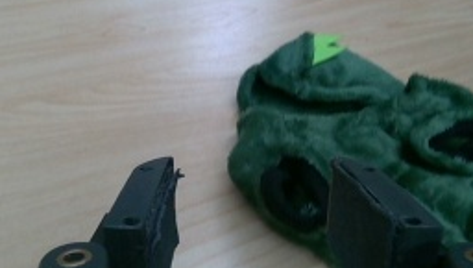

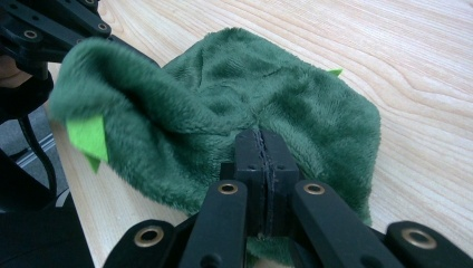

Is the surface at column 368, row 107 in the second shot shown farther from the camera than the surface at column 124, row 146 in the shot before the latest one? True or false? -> false
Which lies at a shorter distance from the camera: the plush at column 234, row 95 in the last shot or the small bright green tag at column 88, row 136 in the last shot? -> the small bright green tag
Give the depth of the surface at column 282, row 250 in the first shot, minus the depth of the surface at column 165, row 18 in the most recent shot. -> -11.6 centimetres
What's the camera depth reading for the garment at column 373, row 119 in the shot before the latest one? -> approximately 25.4 centimetres
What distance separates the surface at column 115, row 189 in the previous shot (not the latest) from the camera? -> approximately 21.0 centimetres
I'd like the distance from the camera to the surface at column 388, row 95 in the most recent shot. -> approximately 17.9 centimetres
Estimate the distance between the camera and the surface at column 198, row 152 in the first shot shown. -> approximately 23.8 centimetres
